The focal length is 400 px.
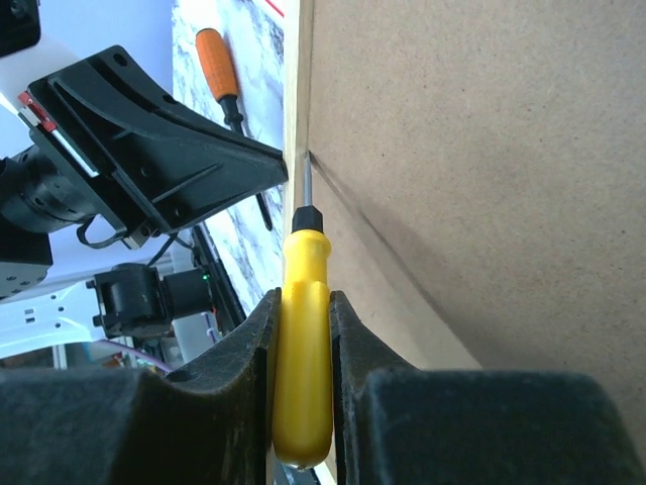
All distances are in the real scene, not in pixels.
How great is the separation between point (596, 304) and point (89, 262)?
0.889 m

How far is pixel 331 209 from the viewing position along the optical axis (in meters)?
0.200

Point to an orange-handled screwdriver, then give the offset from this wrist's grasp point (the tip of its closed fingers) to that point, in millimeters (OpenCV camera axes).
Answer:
(219, 76), offset (-88, -168, 196)

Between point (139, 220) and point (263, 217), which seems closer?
point (139, 220)

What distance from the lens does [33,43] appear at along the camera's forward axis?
0.214 m

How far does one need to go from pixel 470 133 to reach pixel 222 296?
1.486 feet

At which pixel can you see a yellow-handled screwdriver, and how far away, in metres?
(303,354), 0.108 metres

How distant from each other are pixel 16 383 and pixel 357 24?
0.505 ft

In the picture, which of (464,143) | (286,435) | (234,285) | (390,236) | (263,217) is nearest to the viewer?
(286,435)

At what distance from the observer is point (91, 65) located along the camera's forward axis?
213 millimetres

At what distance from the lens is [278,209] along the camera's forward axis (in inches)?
13.01

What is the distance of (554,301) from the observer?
3.95 inches

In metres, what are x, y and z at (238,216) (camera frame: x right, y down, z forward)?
(-0.094, -0.031, 0.426)

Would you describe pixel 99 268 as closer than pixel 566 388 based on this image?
No

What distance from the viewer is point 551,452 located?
3.0 centimetres

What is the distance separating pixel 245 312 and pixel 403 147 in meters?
0.371

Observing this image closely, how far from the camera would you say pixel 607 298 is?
0.089 meters

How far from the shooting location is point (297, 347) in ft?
0.361

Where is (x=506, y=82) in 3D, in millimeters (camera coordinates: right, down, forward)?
(45, -41, 99)
